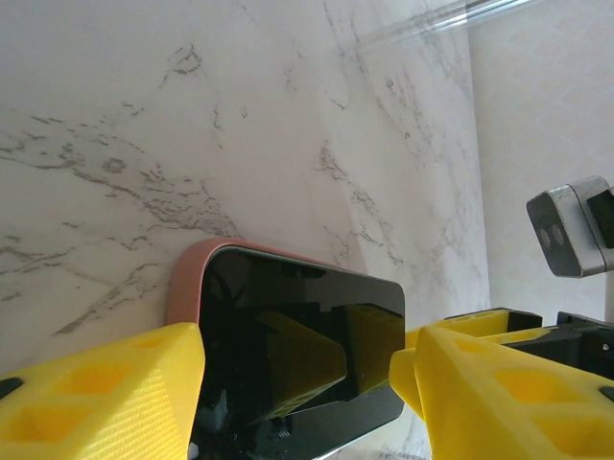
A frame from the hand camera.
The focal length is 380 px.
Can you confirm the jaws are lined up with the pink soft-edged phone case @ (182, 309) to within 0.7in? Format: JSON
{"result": false}
